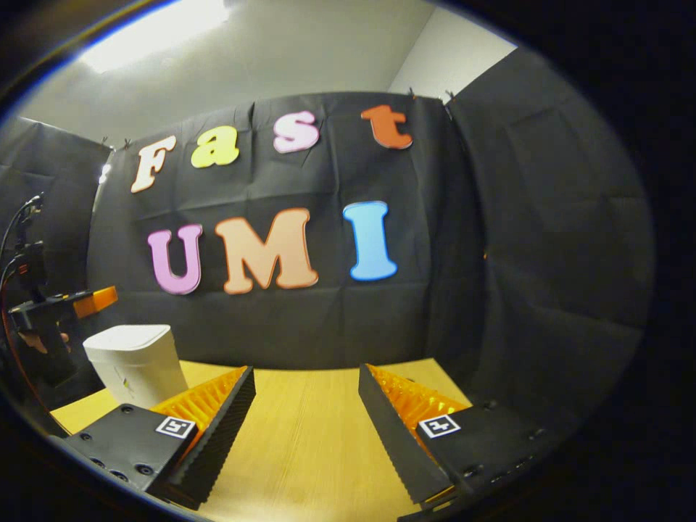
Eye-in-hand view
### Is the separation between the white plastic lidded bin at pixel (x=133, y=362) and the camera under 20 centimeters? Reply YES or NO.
NO

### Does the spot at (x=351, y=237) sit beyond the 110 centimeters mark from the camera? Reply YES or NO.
NO

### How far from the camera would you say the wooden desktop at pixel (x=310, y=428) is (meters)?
The wooden desktop at pixel (x=310, y=428) sits about 0.407 meters away.

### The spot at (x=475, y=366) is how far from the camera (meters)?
Somewhere near 0.821 meters.

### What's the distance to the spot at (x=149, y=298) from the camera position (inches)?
Close to 28.2 inches.

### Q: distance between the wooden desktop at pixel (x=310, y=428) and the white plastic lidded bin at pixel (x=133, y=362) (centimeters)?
They're about 41.3 centimeters apart.

